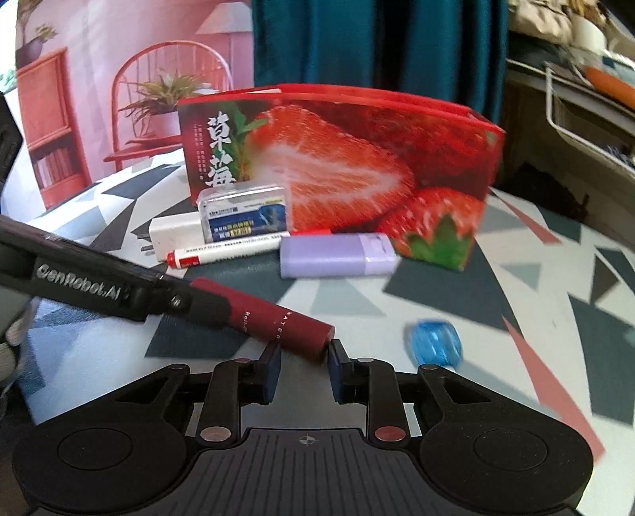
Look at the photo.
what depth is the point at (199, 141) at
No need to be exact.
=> 272 millimeters
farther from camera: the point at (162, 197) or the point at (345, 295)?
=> the point at (162, 197)
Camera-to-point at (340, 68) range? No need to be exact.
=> 439 millimeters
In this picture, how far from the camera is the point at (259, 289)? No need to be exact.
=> 222 millimeters
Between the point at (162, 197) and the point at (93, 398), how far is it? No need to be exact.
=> 296 millimeters
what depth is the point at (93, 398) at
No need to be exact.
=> 140 millimeters
